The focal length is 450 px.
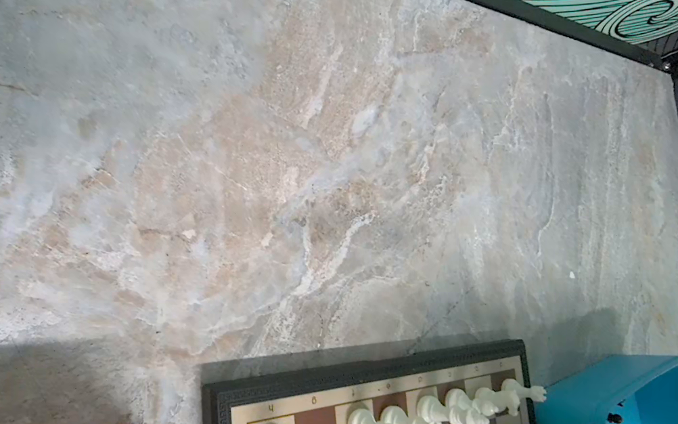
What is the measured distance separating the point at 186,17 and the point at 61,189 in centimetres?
13.4

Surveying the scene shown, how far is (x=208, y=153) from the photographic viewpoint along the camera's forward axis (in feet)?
0.925

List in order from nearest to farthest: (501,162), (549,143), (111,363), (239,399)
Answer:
1. (111,363)
2. (239,399)
3. (501,162)
4. (549,143)

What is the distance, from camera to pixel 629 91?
66.3 cm

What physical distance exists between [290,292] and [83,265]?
0.429ft

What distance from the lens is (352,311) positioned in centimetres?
32.9

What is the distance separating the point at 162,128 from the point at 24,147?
0.077m

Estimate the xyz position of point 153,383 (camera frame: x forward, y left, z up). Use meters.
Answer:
(0.233, 0.103, -0.089)

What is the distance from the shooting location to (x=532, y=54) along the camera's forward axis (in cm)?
53.9

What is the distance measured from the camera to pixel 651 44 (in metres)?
0.762

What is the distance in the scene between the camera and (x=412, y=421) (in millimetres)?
302

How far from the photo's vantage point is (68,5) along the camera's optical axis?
0.246 m

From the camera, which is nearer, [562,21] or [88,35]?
[88,35]

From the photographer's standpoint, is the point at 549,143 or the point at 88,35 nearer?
the point at 88,35

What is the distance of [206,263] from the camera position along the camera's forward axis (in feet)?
0.874

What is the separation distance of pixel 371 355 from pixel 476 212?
0.169 meters

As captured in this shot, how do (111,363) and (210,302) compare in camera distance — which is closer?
(111,363)

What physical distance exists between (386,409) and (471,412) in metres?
0.056

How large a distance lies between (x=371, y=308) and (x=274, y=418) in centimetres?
11.2

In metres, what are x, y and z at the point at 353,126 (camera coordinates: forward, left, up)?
(0.363, -0.007, 0.059)

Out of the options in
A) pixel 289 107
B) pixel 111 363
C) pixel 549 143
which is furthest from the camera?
pixel 549 143

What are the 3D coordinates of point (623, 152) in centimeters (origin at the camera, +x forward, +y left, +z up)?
(62.5, -32.8, 6.2)

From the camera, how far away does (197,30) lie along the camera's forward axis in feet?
0.968
